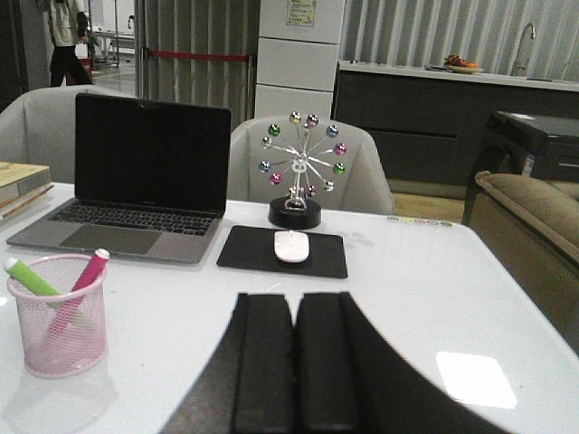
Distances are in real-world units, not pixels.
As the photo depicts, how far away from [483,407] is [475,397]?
1.3cm

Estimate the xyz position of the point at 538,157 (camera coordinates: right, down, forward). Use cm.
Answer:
(95.8, -18.5, 170.8)

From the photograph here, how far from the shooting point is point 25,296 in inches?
16.58

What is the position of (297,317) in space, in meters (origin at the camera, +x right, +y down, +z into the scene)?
(0.003, 0.027, 0.109)

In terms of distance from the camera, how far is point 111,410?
0.427 m

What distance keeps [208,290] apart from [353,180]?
1.799 ft

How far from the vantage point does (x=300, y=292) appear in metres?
0.647

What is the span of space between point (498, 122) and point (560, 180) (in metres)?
0.518

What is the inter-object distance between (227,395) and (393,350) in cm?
3.4

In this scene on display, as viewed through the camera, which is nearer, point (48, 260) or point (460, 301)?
point (48, 260)

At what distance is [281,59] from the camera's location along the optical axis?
322.9 centimetres

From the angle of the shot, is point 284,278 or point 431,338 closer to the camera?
point 431,338

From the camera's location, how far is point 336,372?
0.088 metres

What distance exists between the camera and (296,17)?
3.121 meters

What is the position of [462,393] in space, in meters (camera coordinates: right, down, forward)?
(0.191, 0.203, 0.488)

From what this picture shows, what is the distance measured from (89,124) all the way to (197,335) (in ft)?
1.714

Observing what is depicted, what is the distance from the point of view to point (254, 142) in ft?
3.683

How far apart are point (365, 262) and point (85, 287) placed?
1.488 ft

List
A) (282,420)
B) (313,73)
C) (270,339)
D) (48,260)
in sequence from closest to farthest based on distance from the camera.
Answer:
1. (282,420)
2. (270,339)
3. (48,260)
4. (313,73)

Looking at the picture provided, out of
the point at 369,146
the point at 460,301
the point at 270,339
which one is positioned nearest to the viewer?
the point at 270,339

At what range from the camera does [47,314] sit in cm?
42.9

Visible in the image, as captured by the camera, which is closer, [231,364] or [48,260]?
[231,364]

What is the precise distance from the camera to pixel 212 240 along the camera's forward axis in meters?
0.776
